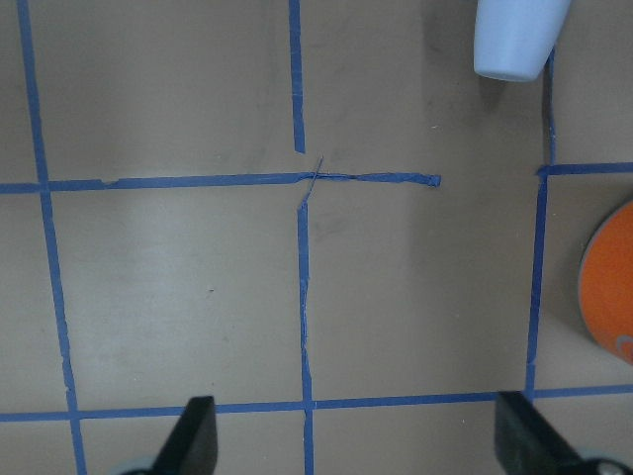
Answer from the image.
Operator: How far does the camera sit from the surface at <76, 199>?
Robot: 43.5 centimetres
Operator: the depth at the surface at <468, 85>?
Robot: 43.0 centimetres
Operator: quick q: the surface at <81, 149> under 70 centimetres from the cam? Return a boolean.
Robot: true
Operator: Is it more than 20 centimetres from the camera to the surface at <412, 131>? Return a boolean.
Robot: true
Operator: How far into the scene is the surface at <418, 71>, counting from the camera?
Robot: 42.6 centimetres
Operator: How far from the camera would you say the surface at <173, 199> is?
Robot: 43.7 centimetres
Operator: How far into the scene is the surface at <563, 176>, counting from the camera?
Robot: 44.5 centimetres
